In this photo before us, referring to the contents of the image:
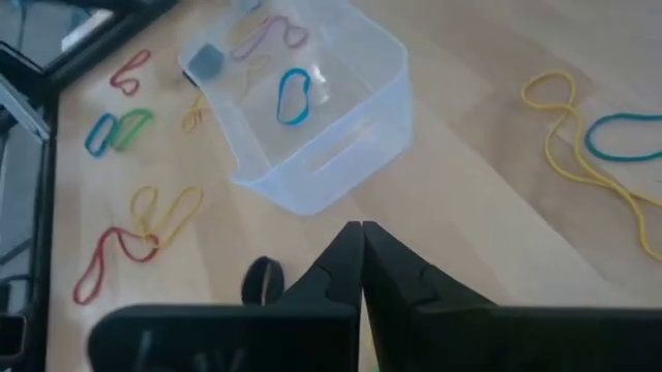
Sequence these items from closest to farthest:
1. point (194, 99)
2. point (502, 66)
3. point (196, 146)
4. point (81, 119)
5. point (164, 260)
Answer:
1. point (502, 66)
2. point (164, 260)
3. point (196, 146)
4. point (194, 99)
5. point (81, 119)

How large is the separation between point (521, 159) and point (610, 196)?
5.3 centimetres

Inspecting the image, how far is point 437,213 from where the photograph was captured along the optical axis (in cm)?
23.3

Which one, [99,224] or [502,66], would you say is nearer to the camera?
[502,66]

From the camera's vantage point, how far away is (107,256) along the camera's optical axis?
13.39 inches

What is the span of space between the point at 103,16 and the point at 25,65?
14.2 cm

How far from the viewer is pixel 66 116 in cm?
51.2

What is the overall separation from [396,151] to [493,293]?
4.68 inches

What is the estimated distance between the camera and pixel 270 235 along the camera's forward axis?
277 mm

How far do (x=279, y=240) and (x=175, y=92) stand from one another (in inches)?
10.68

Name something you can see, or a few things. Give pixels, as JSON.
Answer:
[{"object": "black band", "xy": [264, 278]}]

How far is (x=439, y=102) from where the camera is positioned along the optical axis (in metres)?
0.271

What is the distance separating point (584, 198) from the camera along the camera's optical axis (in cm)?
20.2

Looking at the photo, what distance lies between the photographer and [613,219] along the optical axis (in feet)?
0.630

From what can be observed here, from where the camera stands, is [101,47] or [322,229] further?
[101,47]

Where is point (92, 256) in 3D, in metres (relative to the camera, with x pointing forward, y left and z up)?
(0.348, 0.247, -0.075)

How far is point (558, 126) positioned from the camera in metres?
0.227

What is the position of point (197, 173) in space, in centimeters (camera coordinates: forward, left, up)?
(34.3, 13.5, 1.2)
